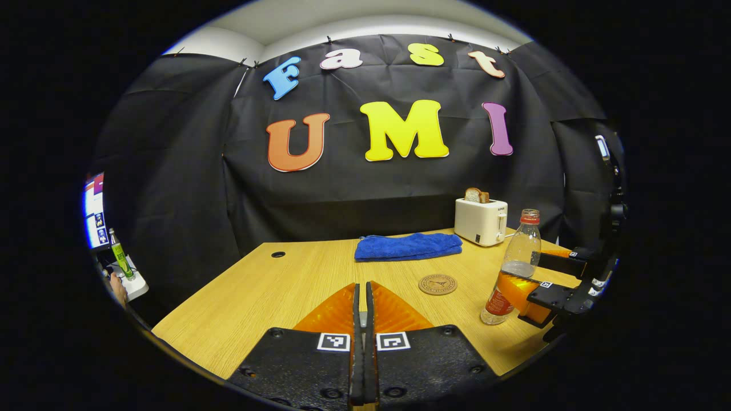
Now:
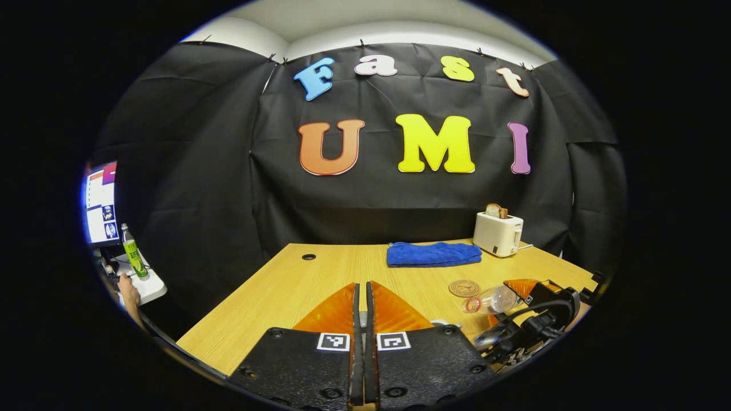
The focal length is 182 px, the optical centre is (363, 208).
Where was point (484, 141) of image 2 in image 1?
[457, 123]
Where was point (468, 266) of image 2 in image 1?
[445, 258]
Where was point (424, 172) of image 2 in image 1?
[393, 159]
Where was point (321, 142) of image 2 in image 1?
[287, 139]
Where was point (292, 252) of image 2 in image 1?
[263, 251]
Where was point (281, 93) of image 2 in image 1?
[251, 95]
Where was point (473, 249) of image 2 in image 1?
[452, 239]
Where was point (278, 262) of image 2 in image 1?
[248, 261]
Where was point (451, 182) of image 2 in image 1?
[424, 168]
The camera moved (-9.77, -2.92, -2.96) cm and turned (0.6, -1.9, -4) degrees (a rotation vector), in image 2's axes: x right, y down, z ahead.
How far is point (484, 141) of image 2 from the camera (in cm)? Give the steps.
Match in image 1: (457, 123)
Lens distortion: too large to triangulate
Depth by eye ≈ 64.6 cm
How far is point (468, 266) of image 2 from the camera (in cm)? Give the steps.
Match in image 1: (445, 258)
Lens distortion: too large to triangulate
Depth by eye ≈ 50.9 cm
